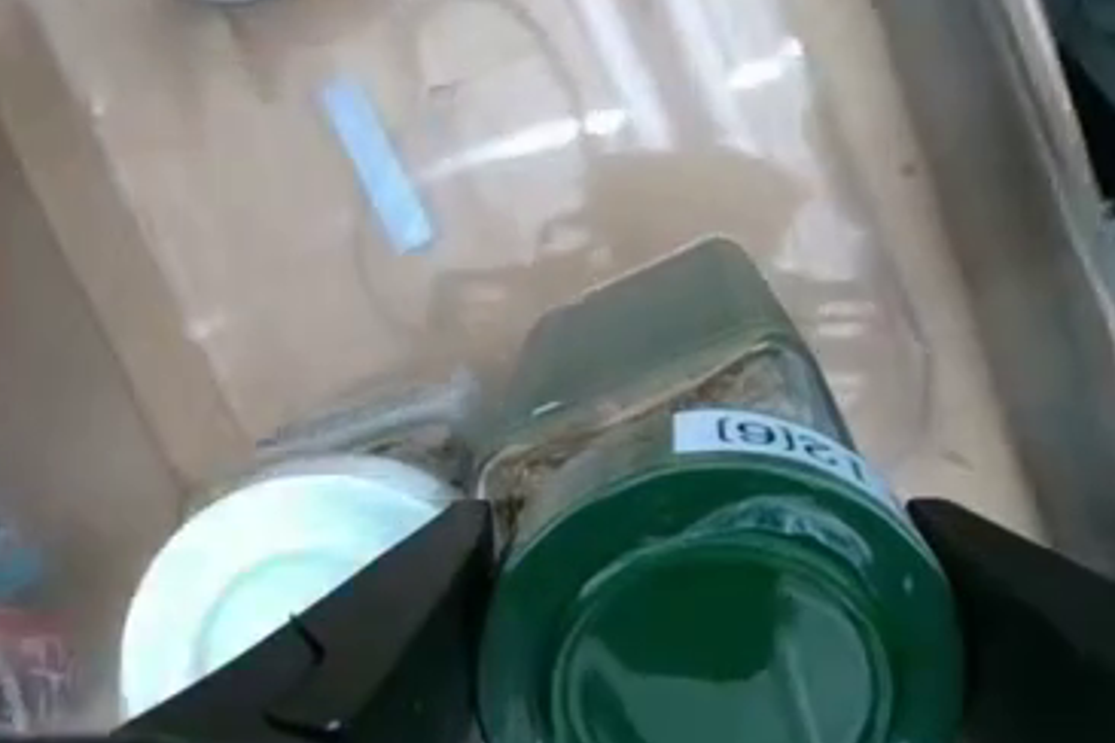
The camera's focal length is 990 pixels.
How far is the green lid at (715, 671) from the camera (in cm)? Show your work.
Real span ≈ 4.1 cm
Opposite edges: (482, 671), (961, 671)
Apparent span = 961 - 482 = 479 px
Distance = focal length · real span / apparent span = 990 · 4.1 / 479 = 8.5 cm
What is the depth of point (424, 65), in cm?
20.3
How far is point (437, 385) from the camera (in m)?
0.215
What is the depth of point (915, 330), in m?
0.211
